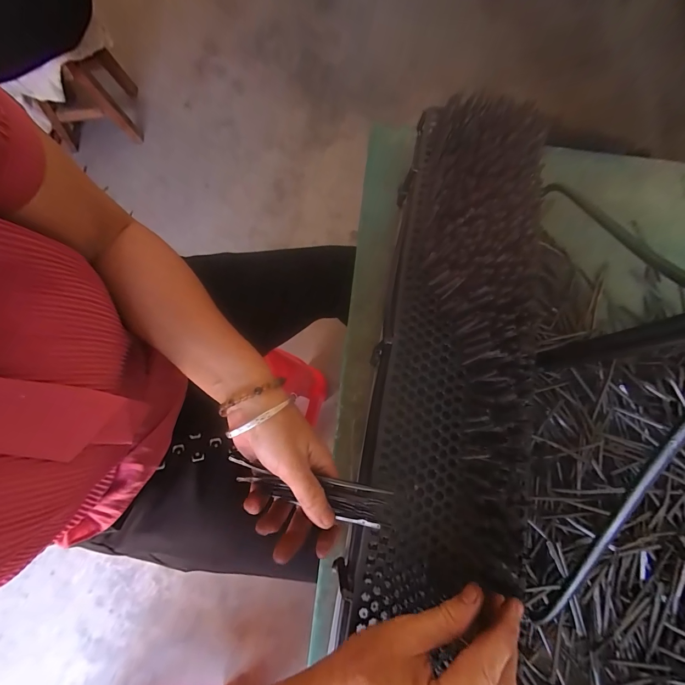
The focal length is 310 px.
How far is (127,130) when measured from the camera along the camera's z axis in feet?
3.921

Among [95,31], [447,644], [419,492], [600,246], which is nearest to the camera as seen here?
[447,644]

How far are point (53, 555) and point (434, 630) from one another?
44.92 inches

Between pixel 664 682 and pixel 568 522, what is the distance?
0.154 metres

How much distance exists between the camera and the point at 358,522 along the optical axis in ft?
0.820

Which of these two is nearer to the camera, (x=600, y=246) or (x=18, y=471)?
(x=18, y=471)

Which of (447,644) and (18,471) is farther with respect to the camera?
(447,644)

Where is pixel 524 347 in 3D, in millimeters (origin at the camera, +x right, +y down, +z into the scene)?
(165, 4, 284)

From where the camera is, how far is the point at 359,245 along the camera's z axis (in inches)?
16.81

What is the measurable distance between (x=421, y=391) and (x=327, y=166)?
3.677 feet

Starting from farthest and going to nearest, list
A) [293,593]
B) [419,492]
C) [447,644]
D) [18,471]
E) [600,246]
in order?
[293,593] → [600,246] → [419,492] → [447,644] → [18,471]

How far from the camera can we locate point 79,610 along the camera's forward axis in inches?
31.94

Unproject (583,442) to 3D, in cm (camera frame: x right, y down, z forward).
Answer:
(27.8, 11.6, 36.2)

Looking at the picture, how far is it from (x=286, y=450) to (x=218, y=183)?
3.913ft

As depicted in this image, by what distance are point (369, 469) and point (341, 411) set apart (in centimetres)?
10.1

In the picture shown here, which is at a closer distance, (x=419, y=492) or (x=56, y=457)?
(x=56, y=457)

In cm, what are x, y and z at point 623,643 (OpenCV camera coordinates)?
(28.2, 30.2, 31.6)

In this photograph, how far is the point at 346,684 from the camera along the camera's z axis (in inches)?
7.57

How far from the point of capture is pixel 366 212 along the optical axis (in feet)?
1.417

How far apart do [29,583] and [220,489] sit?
3.132 ft

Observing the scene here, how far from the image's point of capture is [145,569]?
859mm

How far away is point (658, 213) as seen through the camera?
49.3 centimetres

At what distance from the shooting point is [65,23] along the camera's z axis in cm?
89.1
